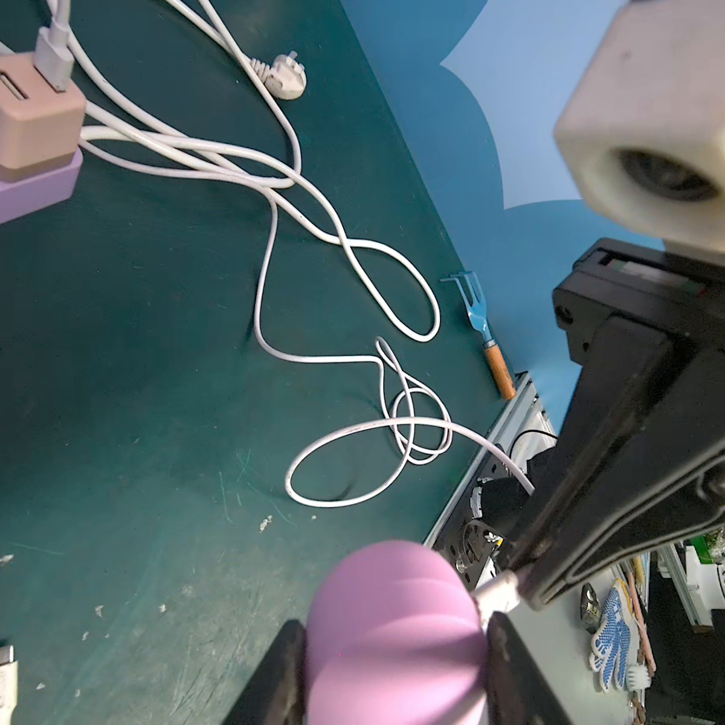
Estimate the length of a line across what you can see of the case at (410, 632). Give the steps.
True size ≈ 3.7 cm
Endpoints: (306, 632), (484, 632)
Size in pixels = 484 - 306 = 178 px
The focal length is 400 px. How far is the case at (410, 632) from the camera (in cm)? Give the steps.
Depth = focal length · true size / size in pixels = 400 · 3.7 / 178 = 8.3 cm
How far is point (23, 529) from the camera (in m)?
0.197
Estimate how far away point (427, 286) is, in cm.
52.6
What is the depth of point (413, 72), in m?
0.583
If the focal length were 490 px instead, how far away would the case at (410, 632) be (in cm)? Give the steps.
Depth = focal length · true size / size in pixels = 490 · 3.7 / 178 = 10.2 cm
